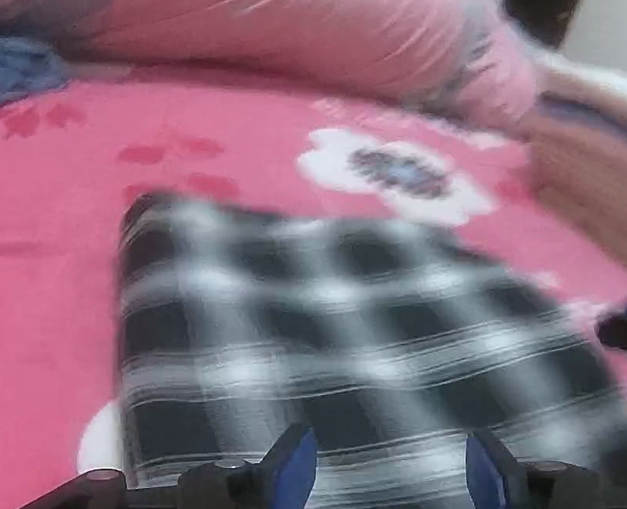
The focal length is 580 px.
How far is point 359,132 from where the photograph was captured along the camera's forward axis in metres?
0.728

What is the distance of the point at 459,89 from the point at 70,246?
0.851 metres

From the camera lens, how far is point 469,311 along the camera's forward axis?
0.301 metres

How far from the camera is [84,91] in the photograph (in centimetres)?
59.6

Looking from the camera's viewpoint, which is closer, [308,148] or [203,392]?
[203,392]

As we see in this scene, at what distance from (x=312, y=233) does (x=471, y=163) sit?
0.516 meters

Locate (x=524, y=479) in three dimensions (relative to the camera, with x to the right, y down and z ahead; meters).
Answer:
(0.038, 0.041, 0.095)

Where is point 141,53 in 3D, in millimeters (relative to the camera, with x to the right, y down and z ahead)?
(-227, -260, 695)

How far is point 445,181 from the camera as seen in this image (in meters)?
0.671

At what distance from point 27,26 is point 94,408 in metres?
0.554

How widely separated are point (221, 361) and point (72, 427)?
0.067 metres

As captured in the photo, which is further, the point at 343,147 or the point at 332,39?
the point at 332,39

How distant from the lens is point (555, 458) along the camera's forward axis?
22.1 cm

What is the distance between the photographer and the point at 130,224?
0.314 m

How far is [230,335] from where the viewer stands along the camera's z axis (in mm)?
246

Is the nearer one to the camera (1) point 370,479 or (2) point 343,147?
(1) point 370,479

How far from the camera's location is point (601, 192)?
684 mm

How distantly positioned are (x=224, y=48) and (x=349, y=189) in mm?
320

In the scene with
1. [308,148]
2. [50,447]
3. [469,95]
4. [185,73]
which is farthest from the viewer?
[469,95]

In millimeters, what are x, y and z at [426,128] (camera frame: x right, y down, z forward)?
(176, -202, 889)

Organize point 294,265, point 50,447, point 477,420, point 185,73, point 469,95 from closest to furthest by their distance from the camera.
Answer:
point 50,447, point 477,420, point 294,265, point 185,73, point 469,95

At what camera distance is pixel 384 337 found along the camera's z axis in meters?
0.272

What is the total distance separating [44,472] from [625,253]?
0.679m
